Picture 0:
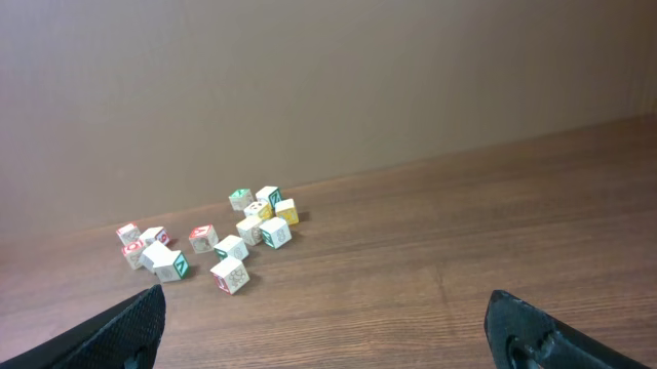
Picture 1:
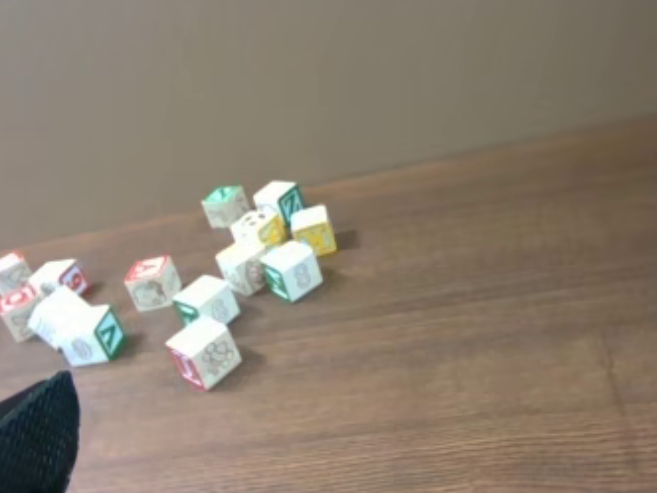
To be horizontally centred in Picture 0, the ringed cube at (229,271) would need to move right.
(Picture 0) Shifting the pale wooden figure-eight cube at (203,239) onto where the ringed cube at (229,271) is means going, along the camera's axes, 67 mm right, 21 mm down and 100 mm back.
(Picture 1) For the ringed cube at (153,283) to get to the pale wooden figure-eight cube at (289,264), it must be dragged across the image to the right.
